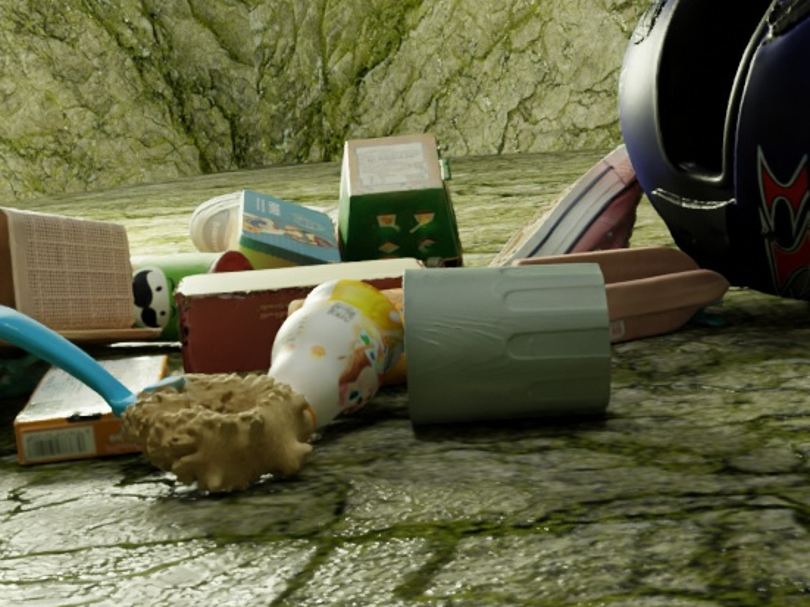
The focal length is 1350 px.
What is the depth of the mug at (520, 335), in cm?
72.9
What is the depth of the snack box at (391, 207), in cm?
115.9
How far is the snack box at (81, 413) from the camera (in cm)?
78.6
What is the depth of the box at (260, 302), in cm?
89.4
